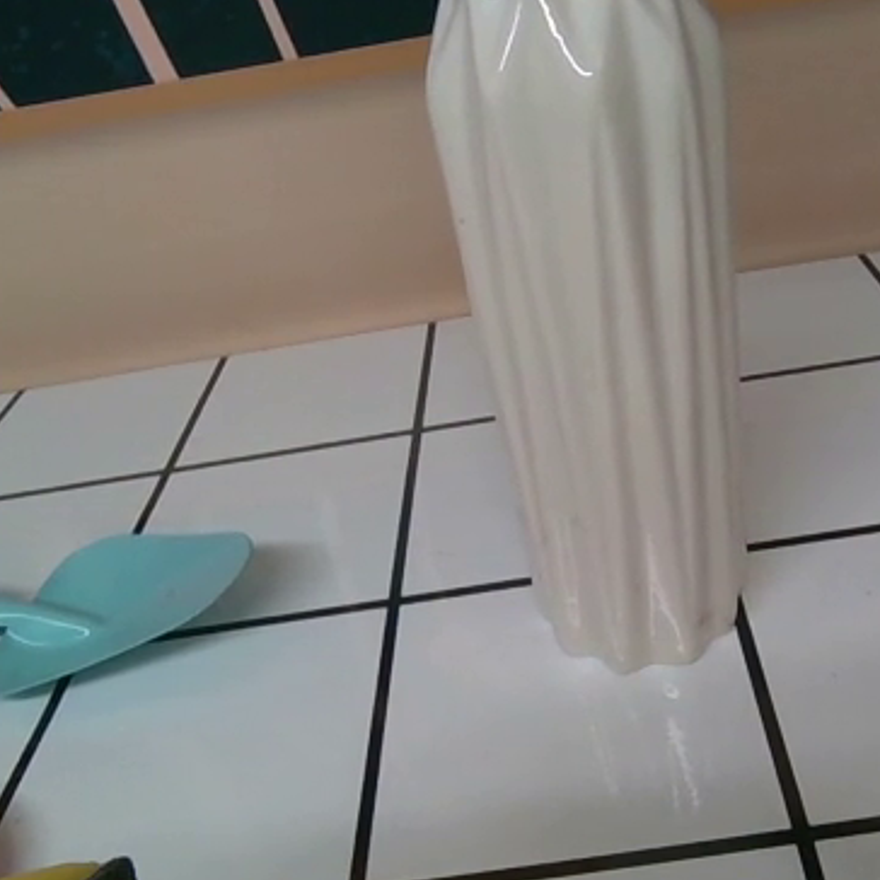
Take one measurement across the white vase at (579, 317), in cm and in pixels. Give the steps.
Actual size: about 5.6 cm
Opposite edges: (476, 323), (736, 309)
Size in pixels = sqrt((736 - 476)^2 + (323 - 309)^2) = 260 px
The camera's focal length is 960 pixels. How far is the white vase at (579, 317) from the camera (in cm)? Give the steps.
Distance = focal length * actual size / size in pixels = 960 * 5.6 / 260 = 20.7 cm
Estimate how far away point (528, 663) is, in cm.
26.1
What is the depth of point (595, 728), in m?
0.240
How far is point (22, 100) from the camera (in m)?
0.411
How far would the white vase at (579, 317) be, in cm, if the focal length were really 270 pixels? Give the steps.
Distance = focal length * actual size / size in pixels = 270 * 5.6 / 260 = 5.8 cm
